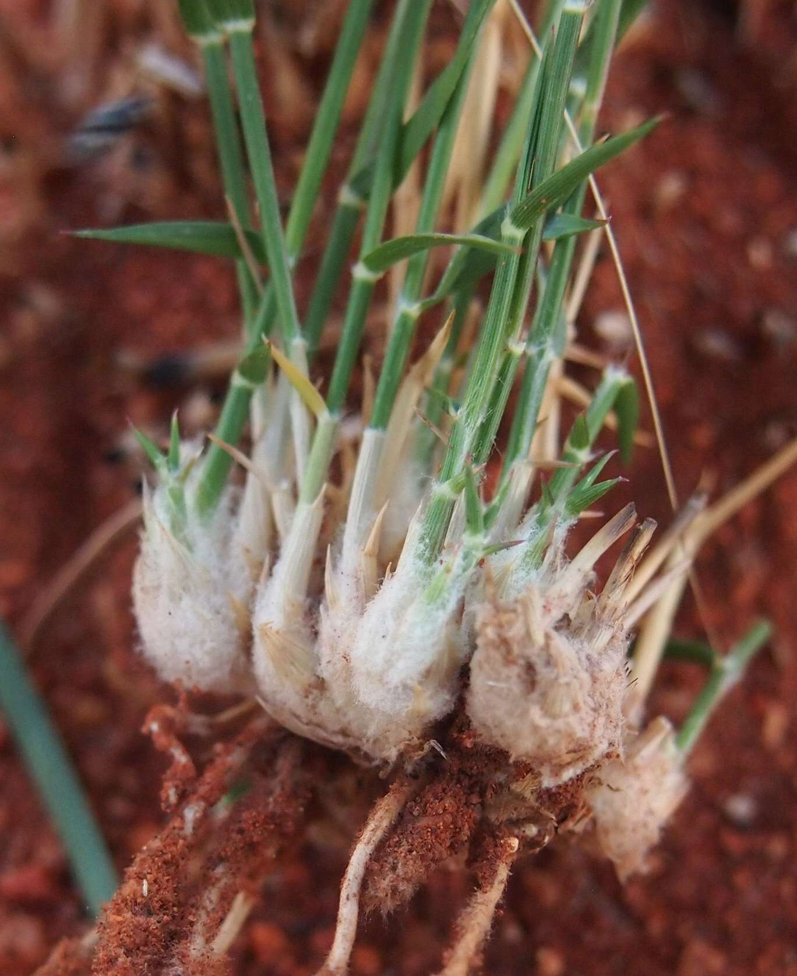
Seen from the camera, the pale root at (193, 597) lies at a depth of 9 cm.
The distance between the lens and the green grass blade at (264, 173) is 9 cm.
